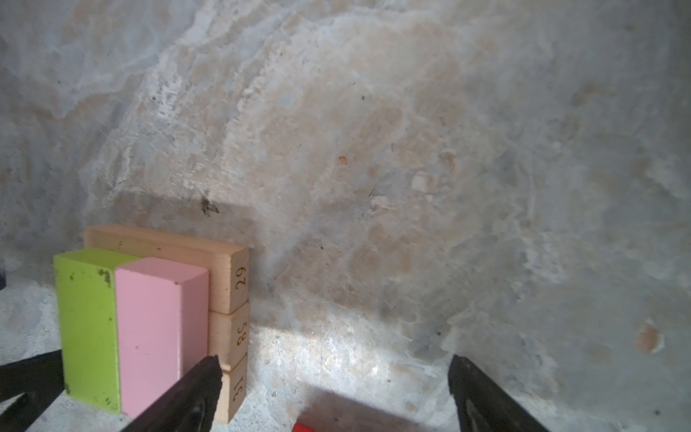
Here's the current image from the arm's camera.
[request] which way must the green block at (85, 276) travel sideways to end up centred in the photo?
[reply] Right.
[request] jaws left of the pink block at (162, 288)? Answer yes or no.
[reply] No.
